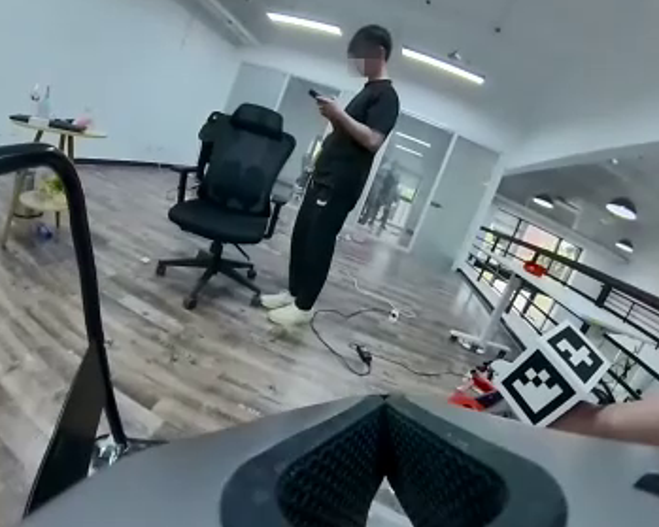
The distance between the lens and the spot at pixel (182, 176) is one hundred fifty-one centimetres.
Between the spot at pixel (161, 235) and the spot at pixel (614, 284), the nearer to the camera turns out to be the spot at pixel (614, 284).
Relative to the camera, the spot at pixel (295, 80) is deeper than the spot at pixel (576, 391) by four hundred sixty-one centimetres.
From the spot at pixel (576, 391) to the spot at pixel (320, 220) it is one hundred thirty-two centimetres.
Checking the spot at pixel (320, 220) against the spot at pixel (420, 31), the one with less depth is the spot at pixel (320, 220).
